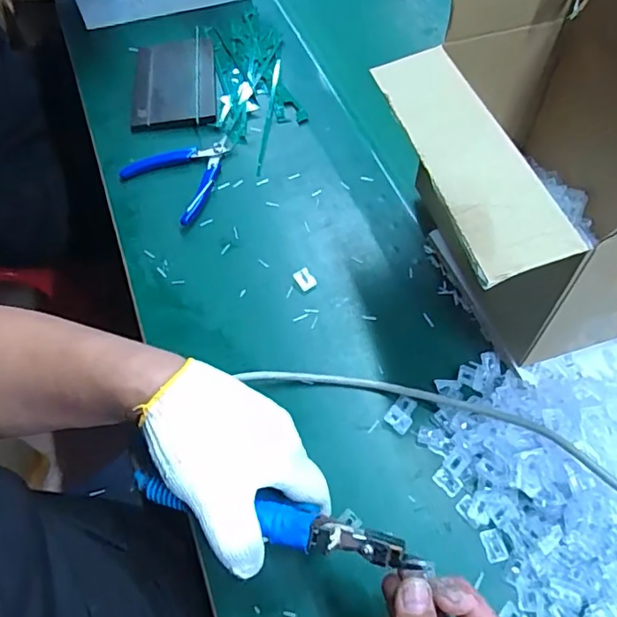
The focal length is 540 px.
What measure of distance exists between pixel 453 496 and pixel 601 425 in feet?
0.41

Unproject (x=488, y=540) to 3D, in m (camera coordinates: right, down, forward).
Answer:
(0.136, 0.175, 0.416)

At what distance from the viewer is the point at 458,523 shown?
1.394ft

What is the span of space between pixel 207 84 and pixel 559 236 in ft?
1.59

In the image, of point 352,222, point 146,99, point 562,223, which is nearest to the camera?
point 562,223

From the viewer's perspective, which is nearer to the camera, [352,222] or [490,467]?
[490,467]

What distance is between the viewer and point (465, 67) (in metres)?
0.46

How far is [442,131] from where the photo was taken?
38.6 cm

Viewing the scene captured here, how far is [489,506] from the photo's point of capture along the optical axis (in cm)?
42.2

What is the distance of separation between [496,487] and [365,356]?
0.15 meters

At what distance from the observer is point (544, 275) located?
482mm

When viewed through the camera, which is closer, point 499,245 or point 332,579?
point 499,245

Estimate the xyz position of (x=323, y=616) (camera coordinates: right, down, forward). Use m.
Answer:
(0.011, 0.219, 0.395)

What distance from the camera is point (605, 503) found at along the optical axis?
386 millimetres

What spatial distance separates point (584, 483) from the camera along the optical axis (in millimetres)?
395

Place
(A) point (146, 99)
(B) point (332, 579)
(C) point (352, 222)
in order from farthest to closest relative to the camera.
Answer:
(A) point (146, 99), (C) point (352, 222), (B) point (332, 579)

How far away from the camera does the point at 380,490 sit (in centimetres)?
43.8

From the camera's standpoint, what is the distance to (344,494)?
43.4 cm

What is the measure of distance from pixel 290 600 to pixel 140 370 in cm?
20.3

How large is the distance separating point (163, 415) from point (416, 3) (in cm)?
90.0

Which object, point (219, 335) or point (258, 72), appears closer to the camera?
point (219, 335)

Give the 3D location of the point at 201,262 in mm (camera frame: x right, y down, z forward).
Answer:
(-108, -47, 534)

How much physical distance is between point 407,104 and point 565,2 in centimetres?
17.5
